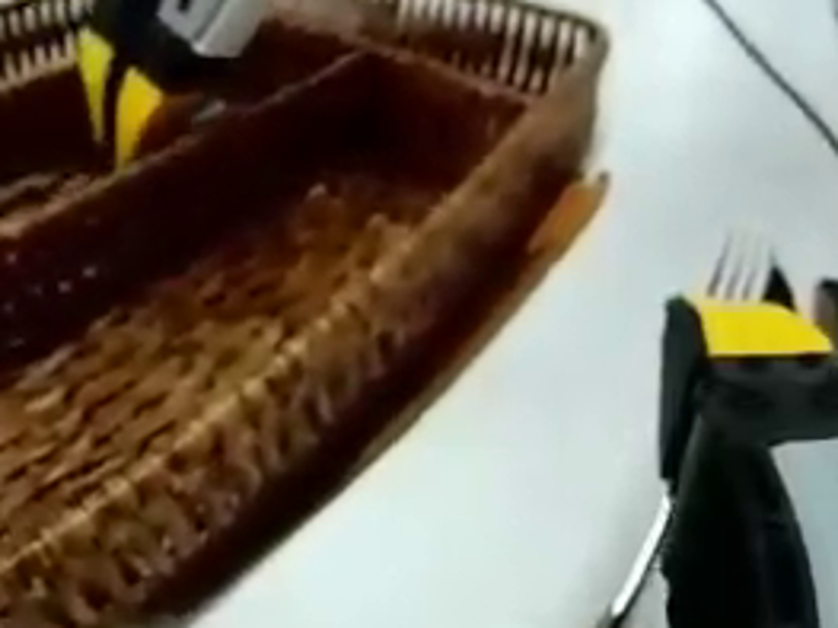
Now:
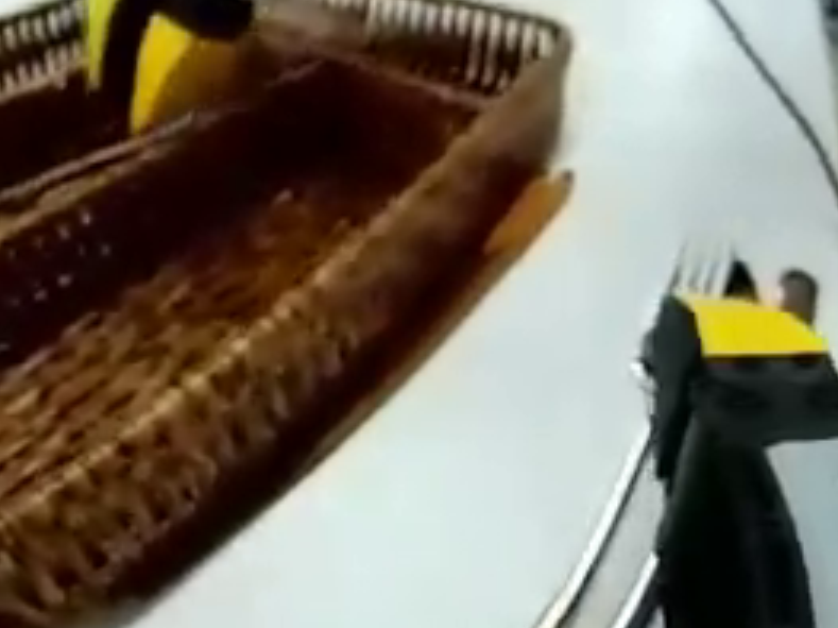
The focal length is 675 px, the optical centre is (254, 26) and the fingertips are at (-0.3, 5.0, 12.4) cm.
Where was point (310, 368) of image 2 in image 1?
[356, 370]
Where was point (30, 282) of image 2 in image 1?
[53, 272]
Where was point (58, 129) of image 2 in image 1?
[71, 122]
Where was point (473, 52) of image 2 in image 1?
[506, 50]
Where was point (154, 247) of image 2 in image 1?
[186, 239]
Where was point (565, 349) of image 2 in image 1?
[604, 351]
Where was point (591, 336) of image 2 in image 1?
[626, 338]
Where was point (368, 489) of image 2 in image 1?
[412, 495]
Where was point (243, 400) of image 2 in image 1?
[295, 405]
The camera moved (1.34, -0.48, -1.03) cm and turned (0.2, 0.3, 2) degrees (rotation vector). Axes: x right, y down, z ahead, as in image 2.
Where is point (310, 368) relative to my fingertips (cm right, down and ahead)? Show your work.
Match in image 1: (356, 370)
Lens distortion: too large to triangulate
Depth by eye ~ 16.0 cm
Right of the camera ~ 1.5 cm
Down from the camera ~ 8.9 cm
Offset = (right, down, depth) - fingertips = (1.5, 8.9, 16.0) - (-0.3, 5.0, 12.4) = (1.8, 3.9, 3.6) cm
Between the fingers? no
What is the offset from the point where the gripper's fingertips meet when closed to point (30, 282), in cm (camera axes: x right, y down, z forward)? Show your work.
Match in image 1: (53, 272)
Lens distortion: too large to triangulate
Depth by eye ~ 18.9 cm
Right of the camera ~ -6.9 cm
Down from the camera ~ 7.9 cm
Offset = (right, down, depth) - fingertips = (-6.9, 7.9, 18.9) - (-0.3, 5.0, 12.4) = (-6.6, 2.9, 6.5) cm
Between the fingers? no
